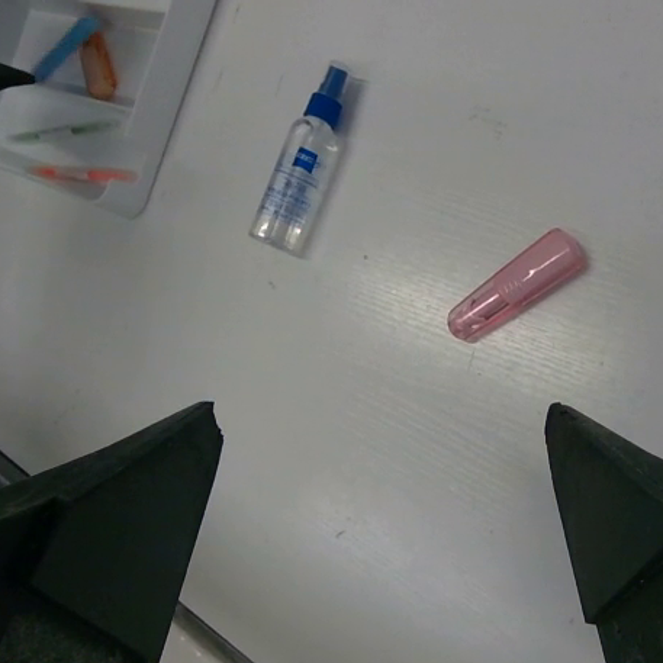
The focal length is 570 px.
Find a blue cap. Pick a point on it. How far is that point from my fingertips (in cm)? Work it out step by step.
Where the fingertips would meet: at (380, 417), depth: about 14.9 cm
Blue cap: at (324, 105), depth: about 37.8 cm
Forward = object depth - fingertip depth = 37.8 - 14.9 = 22.9 cm
Right of the fingertips: about -4.7 cm
Down from the fingertips: about -17.9 cm
Distance = sqrt(forward^2 + right^2 + down^2) = sqrt(22.9^2 + (-4.7)^2 + (-17.9)^2) = 29.4 cm
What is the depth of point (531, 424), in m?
0.316
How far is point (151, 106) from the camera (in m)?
0.444
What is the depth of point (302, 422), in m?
0.381
